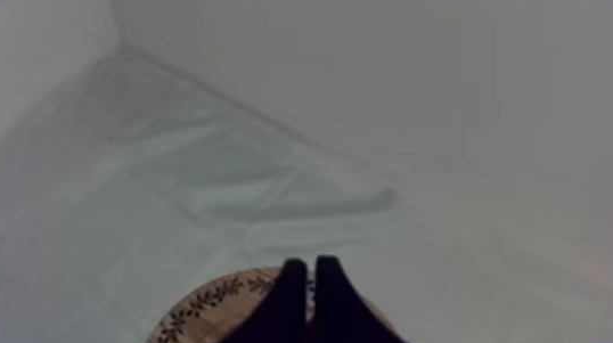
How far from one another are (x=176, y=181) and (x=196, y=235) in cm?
9.3

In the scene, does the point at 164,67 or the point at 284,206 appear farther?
the point at 164,67

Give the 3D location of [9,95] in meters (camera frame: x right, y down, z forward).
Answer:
(-0.540, -0.137, 0.665)

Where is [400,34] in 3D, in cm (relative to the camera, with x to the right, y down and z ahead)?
(10.1, -14.9, 45.8)

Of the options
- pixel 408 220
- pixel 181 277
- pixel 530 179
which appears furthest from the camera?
pixel 408 220

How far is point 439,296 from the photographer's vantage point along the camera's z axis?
19.51 inches

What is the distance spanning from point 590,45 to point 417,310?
344 millimetres

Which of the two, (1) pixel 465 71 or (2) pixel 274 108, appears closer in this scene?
(1) pixel 465 71

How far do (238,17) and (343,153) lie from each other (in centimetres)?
24.0

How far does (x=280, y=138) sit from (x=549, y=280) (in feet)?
1.392

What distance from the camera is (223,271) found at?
0.521 m

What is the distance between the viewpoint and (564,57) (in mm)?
359

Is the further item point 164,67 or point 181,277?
point 164,67

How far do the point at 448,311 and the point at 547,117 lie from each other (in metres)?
0.248

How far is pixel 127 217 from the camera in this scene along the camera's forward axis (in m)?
0.568

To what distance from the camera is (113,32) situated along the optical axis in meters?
0.783

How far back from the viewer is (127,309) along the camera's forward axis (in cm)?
48.9

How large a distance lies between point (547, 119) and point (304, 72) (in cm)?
31.2

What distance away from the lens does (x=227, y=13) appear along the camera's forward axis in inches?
23.23

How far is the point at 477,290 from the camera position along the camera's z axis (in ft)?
1.630

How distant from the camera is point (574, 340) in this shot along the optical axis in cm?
44.6

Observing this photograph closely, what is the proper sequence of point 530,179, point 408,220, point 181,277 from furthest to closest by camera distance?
point 408,220
point 181,277
point 530,179

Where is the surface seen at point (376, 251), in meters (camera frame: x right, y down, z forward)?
(0.086, 0.098, 0.535)
